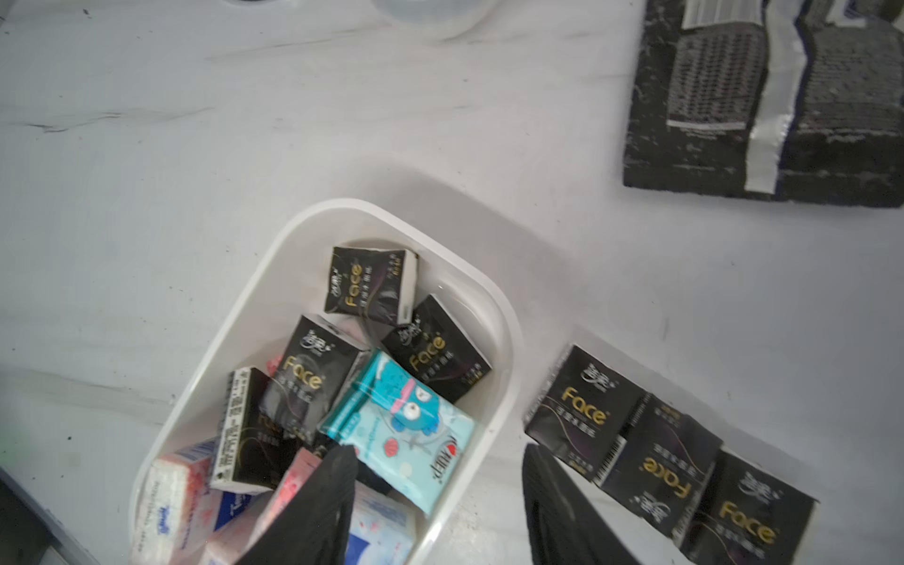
(1) If pixels are streamed from the bottom row upward, does the flat black foil pouch @ x=763, y=97 arrive before the teal packet @ x=400, y=421?
[A] yes
[B] no
Solution: B
(2) Which way would a fan aimed from the flat black foil pouch @ x=763, y=97 at the teal packet @ x=400, y=421 push the air, left or right as seen by the camera?
[A] left
[B] right
Solution: A
(3) Which direction, left or right as seen by the camera, moves the teal packet @ x=400, y=421 horizontally farther from the flat black foil pouch @ x=763, y=97?
[A] left
[B] right
Solution: A
